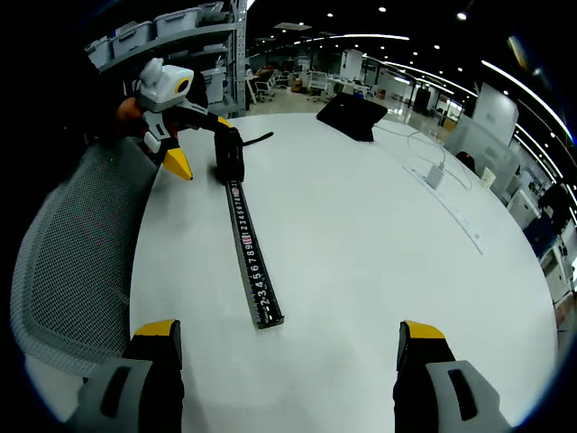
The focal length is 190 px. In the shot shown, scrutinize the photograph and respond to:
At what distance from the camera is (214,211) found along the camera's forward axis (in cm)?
26.1

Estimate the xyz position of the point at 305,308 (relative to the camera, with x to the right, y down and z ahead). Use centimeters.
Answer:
(1.5, 8.0, 18.1)

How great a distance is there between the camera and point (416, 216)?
278mm

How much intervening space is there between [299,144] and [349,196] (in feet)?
0.63

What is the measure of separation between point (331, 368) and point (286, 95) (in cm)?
504.4

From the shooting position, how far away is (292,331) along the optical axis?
164 millimetres

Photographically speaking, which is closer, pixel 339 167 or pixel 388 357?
pixel 388 357

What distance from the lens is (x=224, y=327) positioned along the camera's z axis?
16.2cm

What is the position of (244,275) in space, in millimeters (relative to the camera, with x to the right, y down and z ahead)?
(-49, 49, 195)

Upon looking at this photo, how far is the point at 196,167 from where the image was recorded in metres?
0.34

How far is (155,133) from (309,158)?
0.28 meters

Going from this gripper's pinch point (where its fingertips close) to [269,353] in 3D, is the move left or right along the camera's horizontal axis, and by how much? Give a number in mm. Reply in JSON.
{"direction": "left", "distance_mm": 24}

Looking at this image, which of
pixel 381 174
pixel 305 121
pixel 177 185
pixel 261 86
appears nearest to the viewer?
pixel 177 185

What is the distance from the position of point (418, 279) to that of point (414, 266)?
1.9 centimetres

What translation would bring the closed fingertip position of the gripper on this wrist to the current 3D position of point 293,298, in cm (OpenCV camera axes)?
(-0.1, 0.9, 6.2)

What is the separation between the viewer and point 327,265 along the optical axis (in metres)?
0.21

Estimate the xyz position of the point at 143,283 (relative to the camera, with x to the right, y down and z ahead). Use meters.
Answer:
(-0.182, 0.068, 0.178)

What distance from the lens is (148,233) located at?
228 mm

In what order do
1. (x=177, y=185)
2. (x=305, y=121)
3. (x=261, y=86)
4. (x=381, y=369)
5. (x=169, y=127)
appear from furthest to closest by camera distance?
(x=261, y=86) → (x=305, y=121) → (x=177, y=185) → (x=169, y=127) → (x=381, y=369)

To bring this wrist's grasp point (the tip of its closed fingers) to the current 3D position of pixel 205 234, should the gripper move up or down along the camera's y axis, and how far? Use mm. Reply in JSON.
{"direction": "up", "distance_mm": 55}

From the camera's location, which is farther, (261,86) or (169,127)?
(261,86)

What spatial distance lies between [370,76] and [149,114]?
6.08 m

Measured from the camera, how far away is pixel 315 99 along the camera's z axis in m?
3.61

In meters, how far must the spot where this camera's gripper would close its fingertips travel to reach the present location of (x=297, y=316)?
0.06

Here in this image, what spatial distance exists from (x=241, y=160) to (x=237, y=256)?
0.556 feet

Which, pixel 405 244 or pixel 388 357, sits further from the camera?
pixel 405 244

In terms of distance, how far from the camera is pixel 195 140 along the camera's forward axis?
44.3 centimetres
